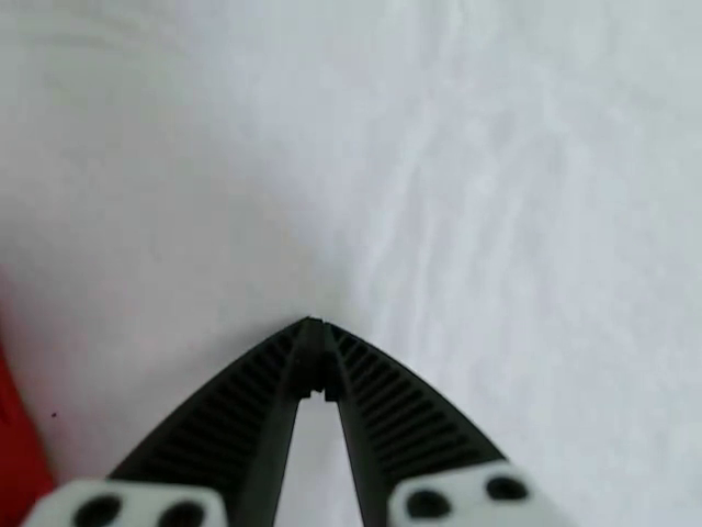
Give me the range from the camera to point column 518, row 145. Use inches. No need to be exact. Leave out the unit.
6
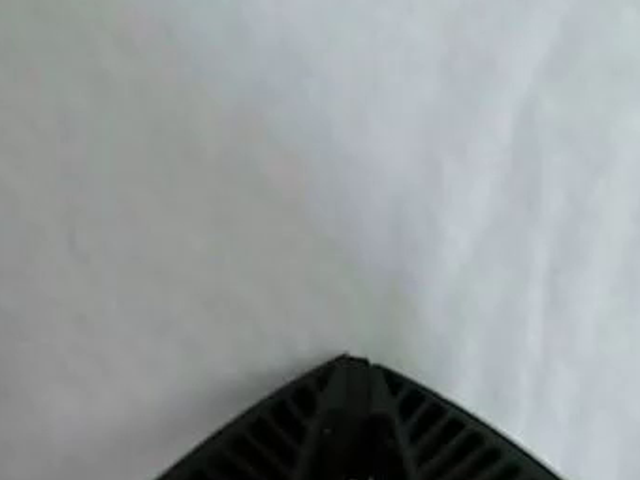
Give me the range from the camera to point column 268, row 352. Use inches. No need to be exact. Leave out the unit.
6
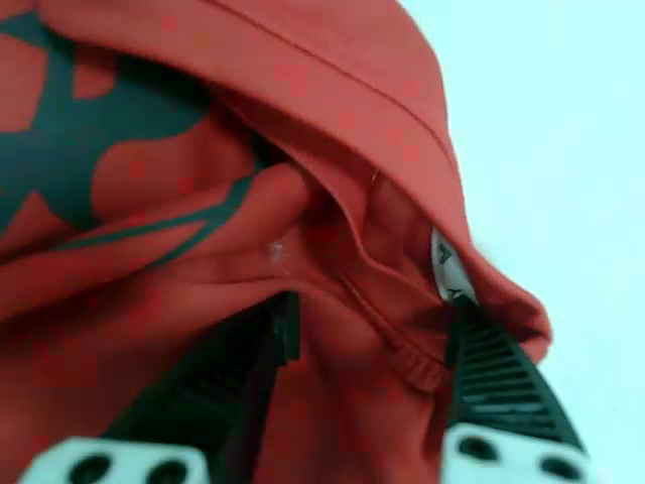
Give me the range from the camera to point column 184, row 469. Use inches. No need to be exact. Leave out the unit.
3
